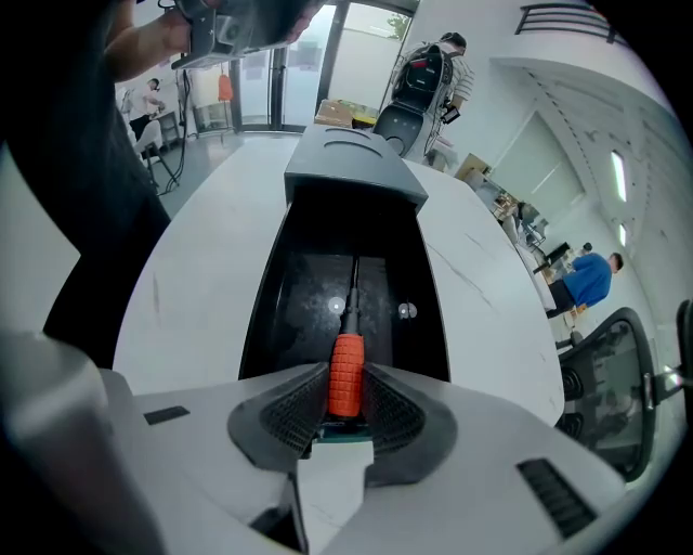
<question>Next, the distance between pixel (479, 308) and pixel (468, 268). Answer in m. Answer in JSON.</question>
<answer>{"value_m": 0.06}</answer>
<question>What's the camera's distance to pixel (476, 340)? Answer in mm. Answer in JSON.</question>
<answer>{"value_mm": 150}</answer>
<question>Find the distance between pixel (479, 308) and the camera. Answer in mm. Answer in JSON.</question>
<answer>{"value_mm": 173}</answer>
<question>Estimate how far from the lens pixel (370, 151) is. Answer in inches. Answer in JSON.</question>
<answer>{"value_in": 8}</answer>
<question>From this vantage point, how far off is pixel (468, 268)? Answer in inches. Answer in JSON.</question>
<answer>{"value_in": 8}</answer>
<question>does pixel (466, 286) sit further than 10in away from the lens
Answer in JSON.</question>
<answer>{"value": false}</answer>
